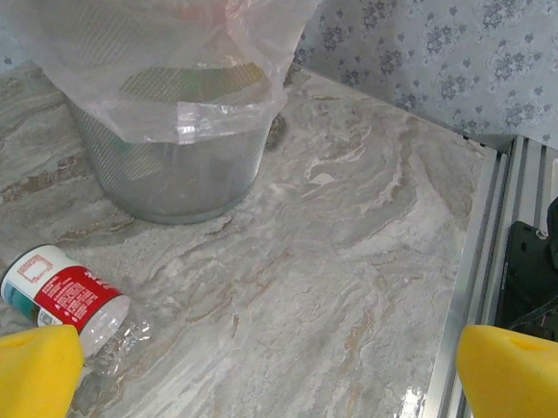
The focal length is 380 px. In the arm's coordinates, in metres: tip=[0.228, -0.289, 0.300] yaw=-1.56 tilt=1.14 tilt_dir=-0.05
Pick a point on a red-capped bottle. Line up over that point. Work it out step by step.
Red-capped bottle: at (57, 291)
Going straight down, the gripper lands: below the picture
Gap right in the picture ≈ -0.153 m
Gap up in the picture ≈ 0.112 m
Picture right, in the arm's axes = (cos(yaw), sin(yaw)) = (cos(-1.56), sin(-1.56)) = (0.011, -1.000)
Picture up, in the arm's axes = (-sin(yaw), cos(yaw)) = (1.000, 0.011)
Move = gap right · picture right + gap up · picture up = -0.153 · (0.011, -1.000) + 0.112 · (1.000, 0.011) = (0.110, 0.154) m
Target = tip + move = (0.228, -0.289) + (0.110, 0.154) = (0.338, -0.135) m
Length of the move = √(0.110² + 0.154²) = 0.189 m
Lined up already (within 0.02 m)? 0.189 ≥ 0.02, so no
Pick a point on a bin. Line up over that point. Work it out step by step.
Bin: at (172, 171)
Going straight down, the gripper lands: below the picture
Gap right in the picture ≈ -0.071 m
Gap up in the picture ≈ 0.219 m
Picture right, in the arm's axes = (cos(yaw), sin(yaw)) = (cos(-1.56), sin(-1.56)) = (0.011, -1.000)
Picture up, in the arm's axes = (-sin(yaw), cos(yaw)) = (1.000, 0.011)
Move = gap right · picture right + gap up · picture up = -0.071 · (0.011, -1.000) + 0.219 · (1.000, 0.011) = (0.218, 0.073) m
Target = tip + move = (0.228, -0.289) + (0.218, 0.073) = (0.446, -0.216) m
Length of the move = √(0.218² + 0.073²) = 0.230 m
Lined up already (within 0.02 m)? 0.230 ≥ 0.02, so no
